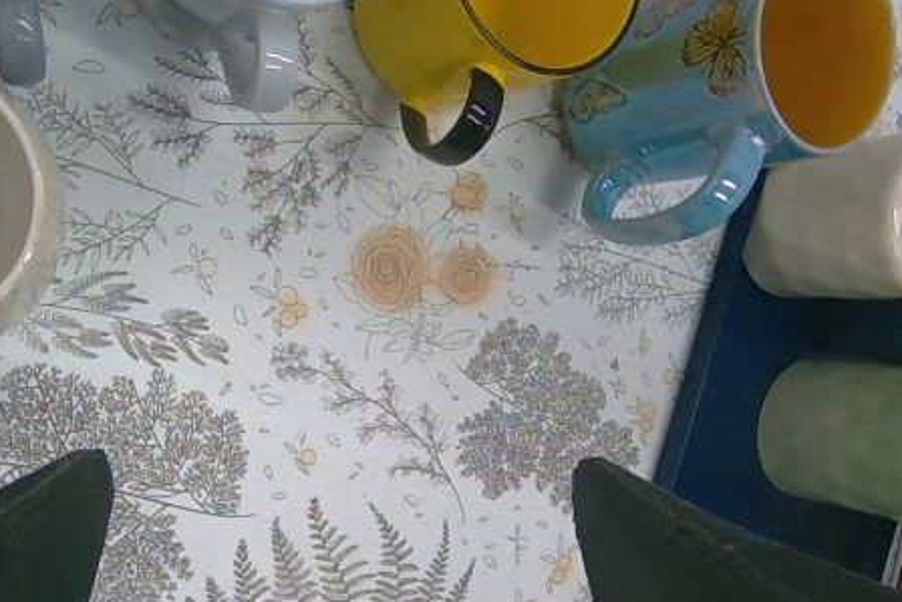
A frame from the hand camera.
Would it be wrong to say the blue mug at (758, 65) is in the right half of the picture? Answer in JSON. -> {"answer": "no"}
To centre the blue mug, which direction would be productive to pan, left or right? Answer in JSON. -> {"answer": "right"}
